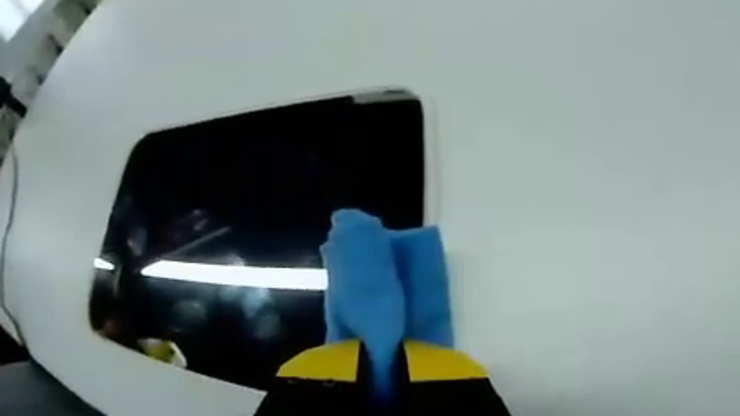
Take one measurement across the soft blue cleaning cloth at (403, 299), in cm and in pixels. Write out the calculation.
True size ≈ 4.1 cm
Opposite edges: (326, 307), (447, 296)
Size in the image = √((447 - 326)² + (307 - 296)²) = 121 px
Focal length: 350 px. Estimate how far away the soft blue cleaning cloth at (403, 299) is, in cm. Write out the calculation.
Depth = focal length · true size / size in the image = 350 · 4.1 / 121 = 11.9 cm
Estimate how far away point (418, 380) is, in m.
0.081
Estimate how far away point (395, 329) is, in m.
0.102
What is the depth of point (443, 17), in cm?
21.3
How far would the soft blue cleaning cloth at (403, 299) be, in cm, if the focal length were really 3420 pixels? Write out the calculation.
Depth = focal length · true size / size in the image = 3420 · 4.1 / 121 = 115.9 cm
